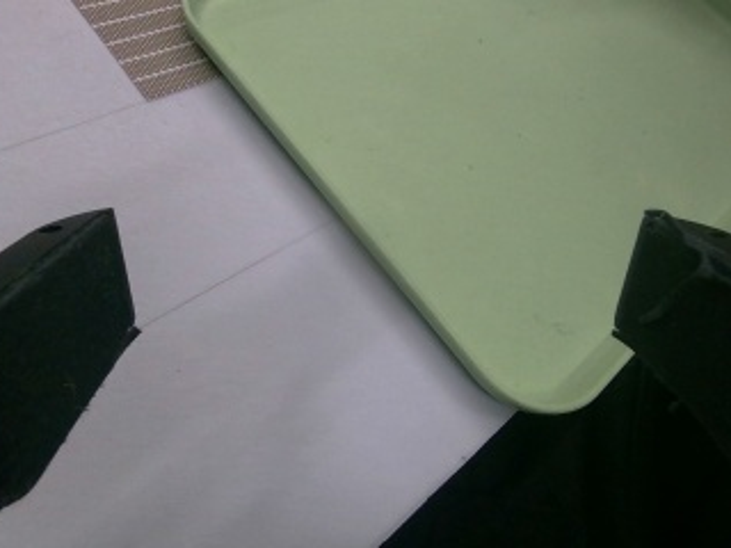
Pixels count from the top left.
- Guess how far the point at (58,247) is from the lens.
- Approx. 2.7 inches.
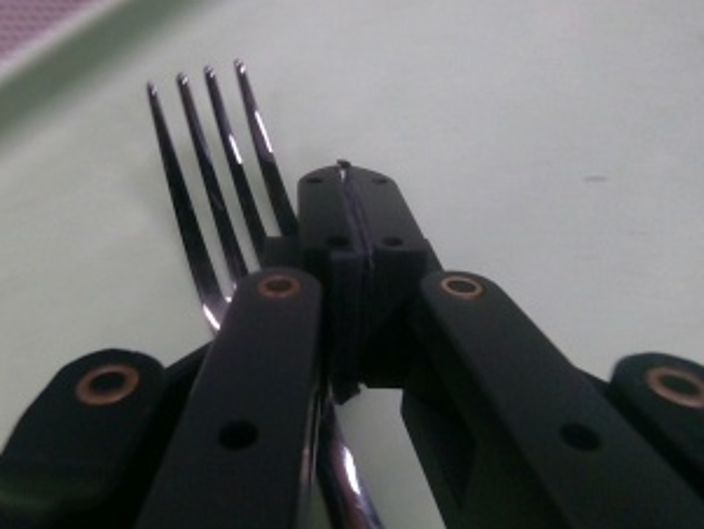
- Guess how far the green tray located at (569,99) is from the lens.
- Approx. 5.1 inches.
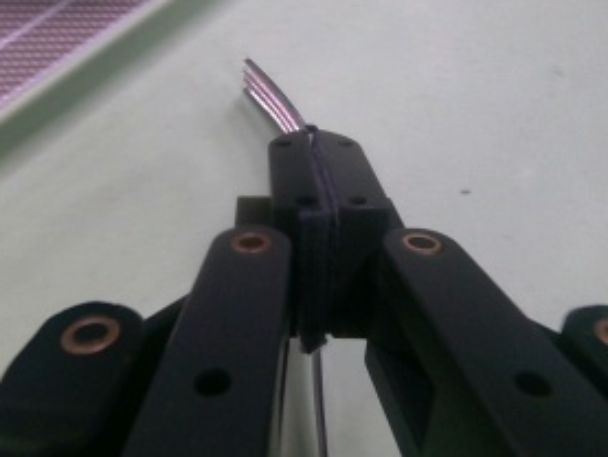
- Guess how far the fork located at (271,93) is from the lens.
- Approx. 5.2 inches.
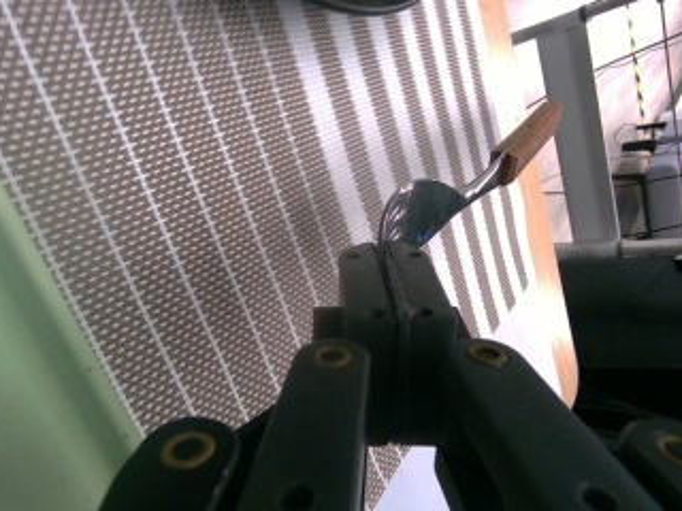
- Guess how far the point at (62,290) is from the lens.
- Approx. 3.8 inches.
